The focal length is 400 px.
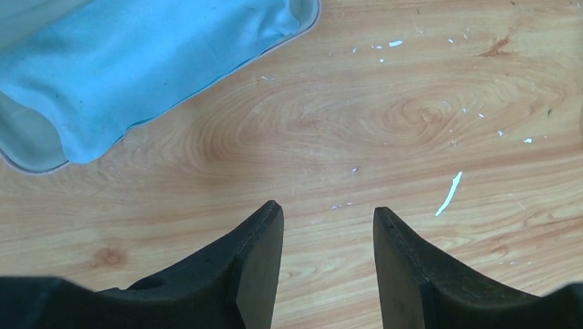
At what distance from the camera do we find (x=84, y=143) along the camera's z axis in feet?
0.611

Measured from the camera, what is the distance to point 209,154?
220mm

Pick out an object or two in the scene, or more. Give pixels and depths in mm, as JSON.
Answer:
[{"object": "light blue cloth", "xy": [140, 38], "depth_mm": 191}]

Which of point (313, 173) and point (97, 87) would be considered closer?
point (97, 87)

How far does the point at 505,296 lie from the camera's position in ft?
0.216

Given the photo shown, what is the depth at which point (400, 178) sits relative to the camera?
250 millimetres

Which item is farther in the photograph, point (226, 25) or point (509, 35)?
point (509, 35)

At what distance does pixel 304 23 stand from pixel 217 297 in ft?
0.540

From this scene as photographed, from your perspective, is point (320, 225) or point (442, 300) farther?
point (320, 225)

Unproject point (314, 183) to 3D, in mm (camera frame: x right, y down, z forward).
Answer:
(14, 12, 237)

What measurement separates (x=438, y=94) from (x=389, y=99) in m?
0.035

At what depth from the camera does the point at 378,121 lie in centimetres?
23.9

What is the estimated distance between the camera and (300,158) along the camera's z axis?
23.2 cm

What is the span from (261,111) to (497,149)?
164 mm

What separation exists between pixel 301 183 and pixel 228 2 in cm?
10.4

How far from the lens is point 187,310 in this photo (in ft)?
0.182

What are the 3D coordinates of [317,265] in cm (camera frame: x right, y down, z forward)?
(1.6, 6.3, 24.9)

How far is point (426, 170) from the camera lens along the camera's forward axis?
0.254m
